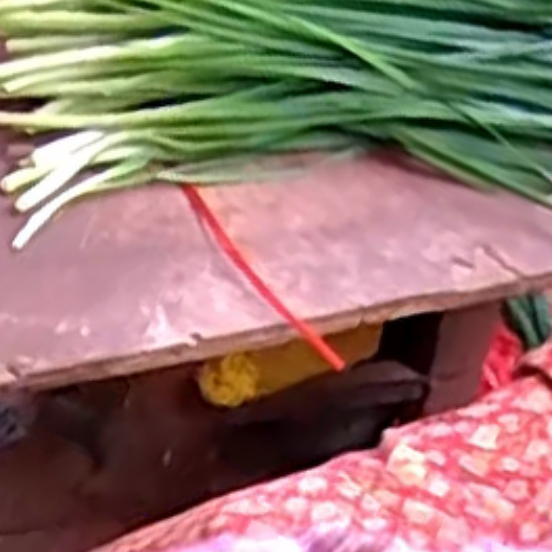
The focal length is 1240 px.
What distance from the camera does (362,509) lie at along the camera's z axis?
0.514 metres

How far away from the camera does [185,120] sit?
65.4 cm

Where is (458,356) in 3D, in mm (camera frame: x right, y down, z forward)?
(124, 54, 844)

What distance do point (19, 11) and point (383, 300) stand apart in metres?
0.247

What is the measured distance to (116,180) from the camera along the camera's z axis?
654 millimetres

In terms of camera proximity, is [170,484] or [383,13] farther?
[170,484]

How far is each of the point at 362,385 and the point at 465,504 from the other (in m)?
0.352

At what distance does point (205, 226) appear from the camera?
0.629 meters

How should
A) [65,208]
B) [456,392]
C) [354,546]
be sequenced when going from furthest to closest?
[456,392], [65,208], [354,546]

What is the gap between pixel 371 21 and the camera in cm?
66.2

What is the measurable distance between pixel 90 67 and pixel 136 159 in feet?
0.179

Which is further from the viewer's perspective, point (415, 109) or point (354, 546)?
point (415, 109)

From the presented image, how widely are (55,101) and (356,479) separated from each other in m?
0.262

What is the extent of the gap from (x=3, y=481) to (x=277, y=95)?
50.6 cm

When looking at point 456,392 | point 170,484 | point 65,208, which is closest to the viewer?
point 65,208

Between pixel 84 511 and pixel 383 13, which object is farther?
pixel 84 511

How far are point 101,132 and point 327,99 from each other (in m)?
0.121

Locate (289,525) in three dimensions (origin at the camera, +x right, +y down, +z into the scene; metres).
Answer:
(0.006, 0.099, 0.509)

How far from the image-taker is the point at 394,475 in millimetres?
528

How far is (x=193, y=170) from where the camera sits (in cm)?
66.4

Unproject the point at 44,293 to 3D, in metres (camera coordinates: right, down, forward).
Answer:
(-0.110, 0.008, 0.594)

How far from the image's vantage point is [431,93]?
66.1 cm

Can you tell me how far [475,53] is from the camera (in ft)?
2.217
